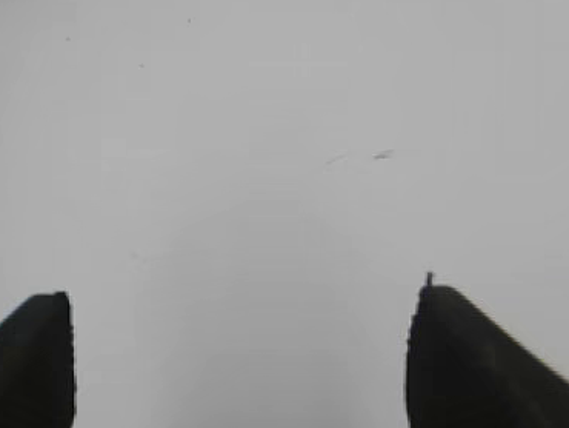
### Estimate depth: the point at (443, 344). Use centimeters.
10.5 centimeters.

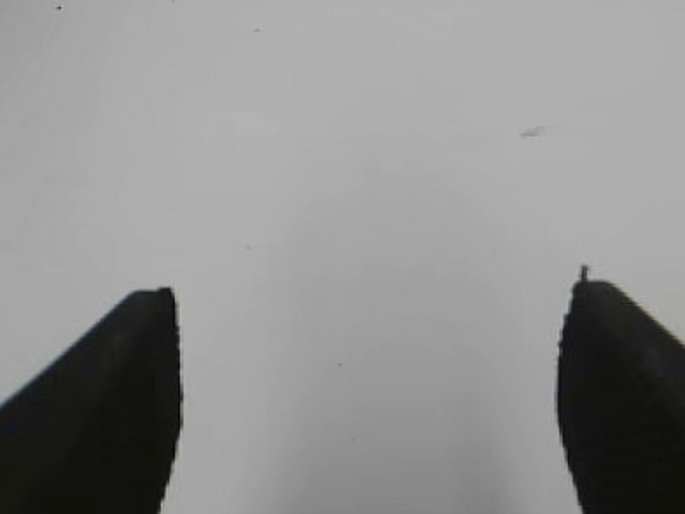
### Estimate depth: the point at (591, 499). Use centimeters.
11.2 centimeters.

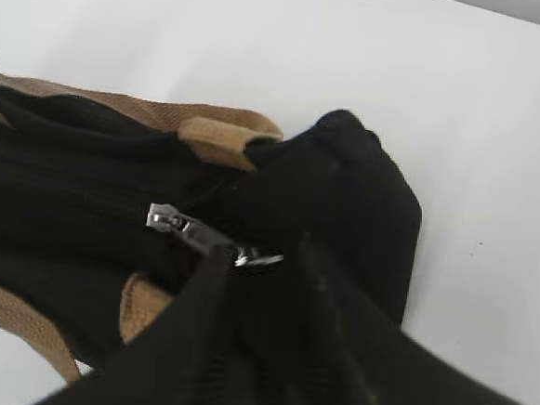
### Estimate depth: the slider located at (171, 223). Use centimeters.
13.4 centimeters.

